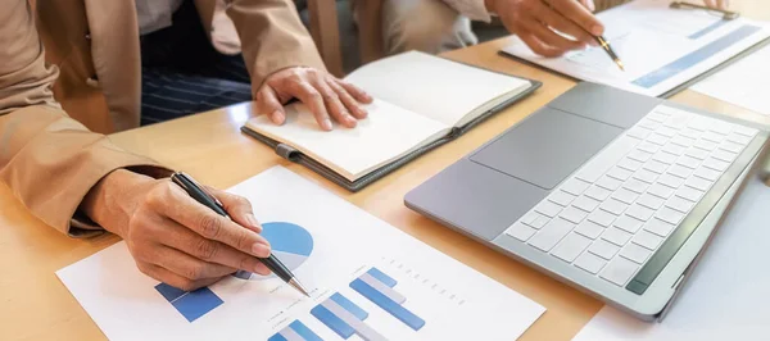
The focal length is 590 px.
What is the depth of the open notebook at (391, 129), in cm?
77.6
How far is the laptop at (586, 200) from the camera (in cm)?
59.1
